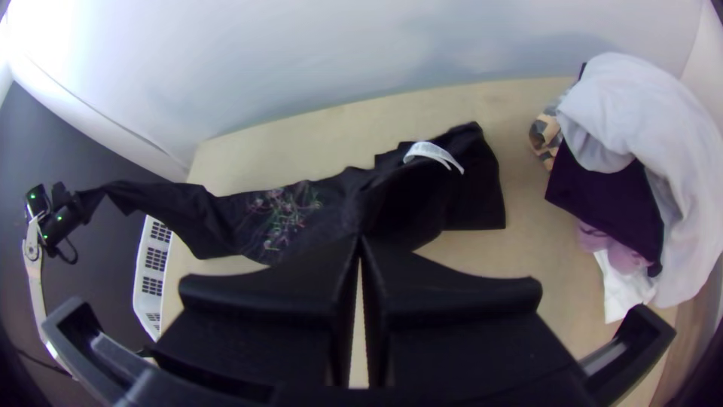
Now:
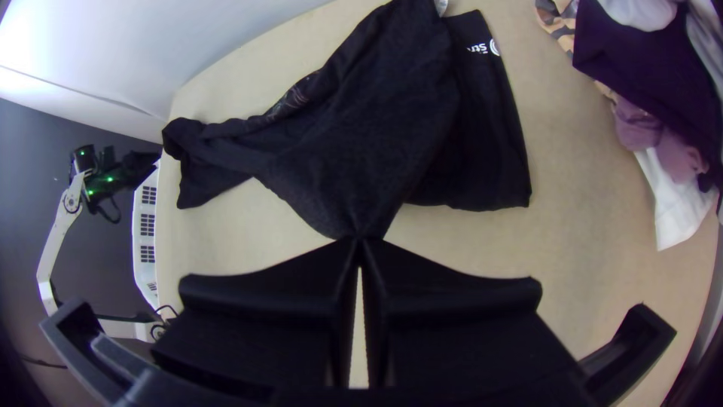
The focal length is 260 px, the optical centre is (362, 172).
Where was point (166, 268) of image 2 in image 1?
[176, 307]
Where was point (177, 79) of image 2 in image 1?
[202, 133]
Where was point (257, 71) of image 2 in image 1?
[288, 153]
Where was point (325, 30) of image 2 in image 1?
[353, 129]
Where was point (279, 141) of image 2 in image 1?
[309, 225]
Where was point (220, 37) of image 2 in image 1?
[252, 107]
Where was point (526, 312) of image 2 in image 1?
on the gripper
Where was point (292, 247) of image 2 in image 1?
hidden
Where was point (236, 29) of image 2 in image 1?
[268, 104]
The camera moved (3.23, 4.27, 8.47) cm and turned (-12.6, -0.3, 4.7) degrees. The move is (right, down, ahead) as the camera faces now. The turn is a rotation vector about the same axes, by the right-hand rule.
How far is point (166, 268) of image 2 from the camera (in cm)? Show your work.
Match in image 1: (176, 307)
Lens distortion: too large to triangulate
Estimated depth: about 53.5 cm
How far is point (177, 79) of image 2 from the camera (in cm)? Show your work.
Match in image 1: (202, 133)
Lens distortion: too large to triangulate
Estimated depth: about 61.6 cm
